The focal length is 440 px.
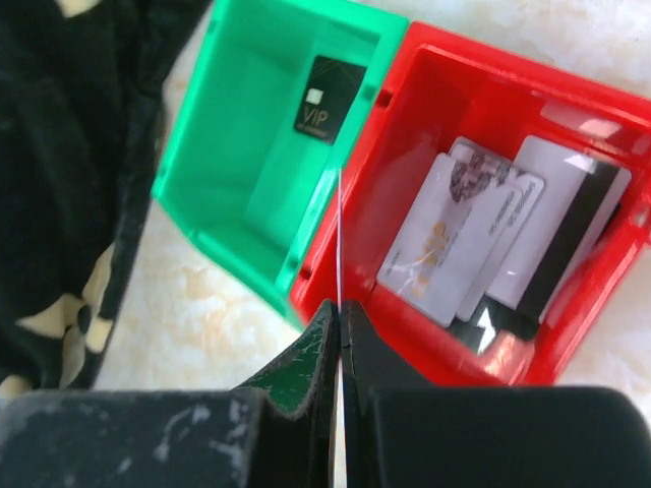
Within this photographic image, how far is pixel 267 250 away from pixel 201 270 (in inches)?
3.36

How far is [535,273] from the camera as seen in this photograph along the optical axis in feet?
0.724

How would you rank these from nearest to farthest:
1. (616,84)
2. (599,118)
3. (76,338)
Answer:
(599,118) < (616,84) < (76,338)

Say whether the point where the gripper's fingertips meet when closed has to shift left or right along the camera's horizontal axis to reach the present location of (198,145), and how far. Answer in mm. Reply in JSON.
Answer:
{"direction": "left", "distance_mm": 84}

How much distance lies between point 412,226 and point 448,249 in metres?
0.026

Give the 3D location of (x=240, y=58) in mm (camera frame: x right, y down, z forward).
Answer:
(-50, -110, 264)

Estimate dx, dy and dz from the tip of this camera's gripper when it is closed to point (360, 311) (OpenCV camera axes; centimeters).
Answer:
(0.4, -0.2, -2.0)

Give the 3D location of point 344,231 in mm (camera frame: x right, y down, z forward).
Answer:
(9, -6, 210)

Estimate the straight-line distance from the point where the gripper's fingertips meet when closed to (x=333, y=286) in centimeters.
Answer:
7.9

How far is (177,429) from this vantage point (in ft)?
0.106

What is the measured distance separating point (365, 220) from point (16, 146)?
27.6 cm

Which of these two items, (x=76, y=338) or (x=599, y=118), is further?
(x=76, y=338)

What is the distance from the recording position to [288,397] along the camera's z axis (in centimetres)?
7.2

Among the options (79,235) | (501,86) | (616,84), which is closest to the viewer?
(501,86)

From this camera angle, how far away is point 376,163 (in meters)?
0.204

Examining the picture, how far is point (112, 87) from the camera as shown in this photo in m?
0.357

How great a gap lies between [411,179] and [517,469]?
0.714 ft

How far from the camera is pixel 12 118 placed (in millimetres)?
323

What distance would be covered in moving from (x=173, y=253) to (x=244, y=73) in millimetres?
180

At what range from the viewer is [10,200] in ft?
1.149

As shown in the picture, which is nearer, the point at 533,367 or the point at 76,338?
the point at 533,367

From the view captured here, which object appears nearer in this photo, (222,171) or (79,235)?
(222,171)

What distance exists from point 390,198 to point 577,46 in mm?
125

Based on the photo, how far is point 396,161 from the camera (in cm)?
21.6

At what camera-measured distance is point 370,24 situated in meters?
0.196

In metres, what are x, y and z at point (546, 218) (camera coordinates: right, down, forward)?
(0.114, -0.013, 0.218)

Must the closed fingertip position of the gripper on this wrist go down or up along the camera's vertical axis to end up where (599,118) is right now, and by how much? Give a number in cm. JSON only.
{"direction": "up", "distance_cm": 6.8}
